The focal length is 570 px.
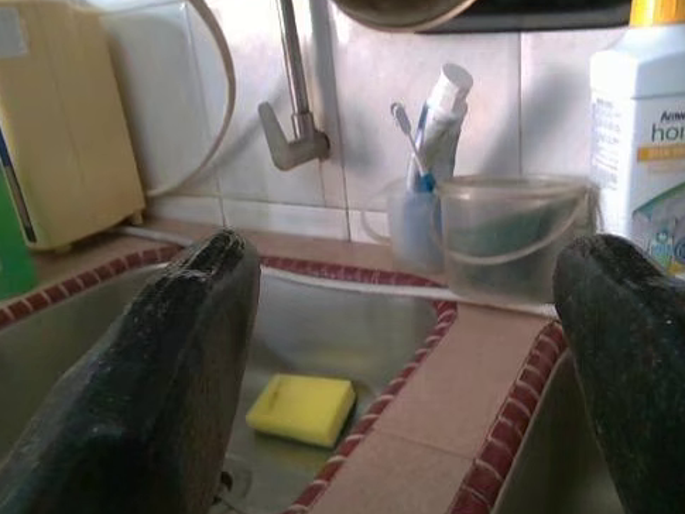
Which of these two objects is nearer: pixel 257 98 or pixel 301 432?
pixel 301 432

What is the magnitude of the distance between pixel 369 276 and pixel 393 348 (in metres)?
0.07

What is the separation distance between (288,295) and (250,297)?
0.50 m

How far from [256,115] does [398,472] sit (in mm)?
460

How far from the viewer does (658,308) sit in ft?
0.23

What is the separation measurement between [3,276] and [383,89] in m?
0.42

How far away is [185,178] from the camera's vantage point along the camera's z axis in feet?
2.40

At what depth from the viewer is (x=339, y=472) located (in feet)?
1.01

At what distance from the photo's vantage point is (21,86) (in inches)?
24.06

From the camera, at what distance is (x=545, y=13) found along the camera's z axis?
1.397 feet

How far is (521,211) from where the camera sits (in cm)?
41.1

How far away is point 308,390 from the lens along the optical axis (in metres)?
0.60

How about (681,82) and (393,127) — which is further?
(393,127)

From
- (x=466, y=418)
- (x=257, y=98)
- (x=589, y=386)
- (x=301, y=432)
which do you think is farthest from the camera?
(x=257, y=98)

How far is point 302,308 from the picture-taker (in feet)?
1.94

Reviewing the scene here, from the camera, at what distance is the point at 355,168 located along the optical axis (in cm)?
60.6

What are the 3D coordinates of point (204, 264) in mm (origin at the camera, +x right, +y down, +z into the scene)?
(-20, 1, 84)

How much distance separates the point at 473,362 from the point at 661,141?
7.49 inches

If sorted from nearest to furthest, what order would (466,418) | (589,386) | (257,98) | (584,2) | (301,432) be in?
(589,386), (466,418), (584,2), (301,432), (257,98)

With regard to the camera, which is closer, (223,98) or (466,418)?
(466,418)

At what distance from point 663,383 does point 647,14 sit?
37.5cm

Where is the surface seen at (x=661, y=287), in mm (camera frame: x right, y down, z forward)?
(42, 4, 74)

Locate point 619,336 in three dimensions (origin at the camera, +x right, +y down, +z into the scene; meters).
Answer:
(0.038, 0.011, 0.077)
